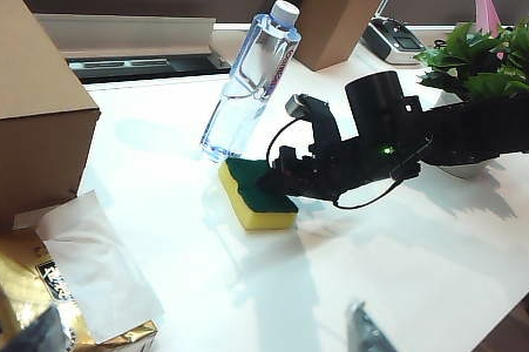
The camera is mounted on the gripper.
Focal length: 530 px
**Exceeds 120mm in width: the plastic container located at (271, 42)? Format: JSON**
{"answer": false}

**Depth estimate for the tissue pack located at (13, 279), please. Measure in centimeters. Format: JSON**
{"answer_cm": 40.8}

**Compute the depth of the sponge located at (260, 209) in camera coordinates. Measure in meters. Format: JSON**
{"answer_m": 0.632}

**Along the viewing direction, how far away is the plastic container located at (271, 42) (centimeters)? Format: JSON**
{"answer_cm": 62.6}

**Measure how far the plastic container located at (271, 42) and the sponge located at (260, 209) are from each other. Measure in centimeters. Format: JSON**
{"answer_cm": 19.8}

